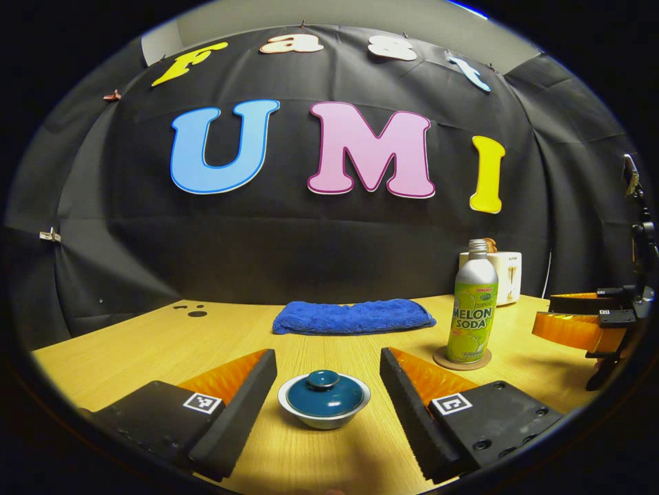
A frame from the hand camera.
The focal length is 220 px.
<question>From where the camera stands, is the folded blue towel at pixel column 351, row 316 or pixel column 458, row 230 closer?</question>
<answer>The folded blue towel at pixel column 351, row 316.</answer>
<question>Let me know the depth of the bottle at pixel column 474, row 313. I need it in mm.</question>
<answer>Roughly 217 mm.</answer>
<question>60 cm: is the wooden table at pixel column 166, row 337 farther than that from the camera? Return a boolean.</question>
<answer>False</answer>
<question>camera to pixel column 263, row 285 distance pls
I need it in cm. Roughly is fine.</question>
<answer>Roughly 63 cm.</answer>
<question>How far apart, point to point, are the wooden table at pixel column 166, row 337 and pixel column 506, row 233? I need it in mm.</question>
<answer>Roughly 1069 mm.</answer>
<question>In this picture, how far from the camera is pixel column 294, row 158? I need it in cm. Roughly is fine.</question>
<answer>Roughly 57 cm.</answer>
